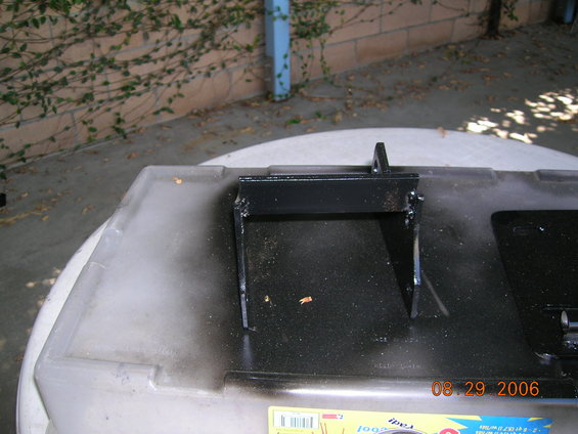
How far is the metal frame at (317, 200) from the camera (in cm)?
51.3
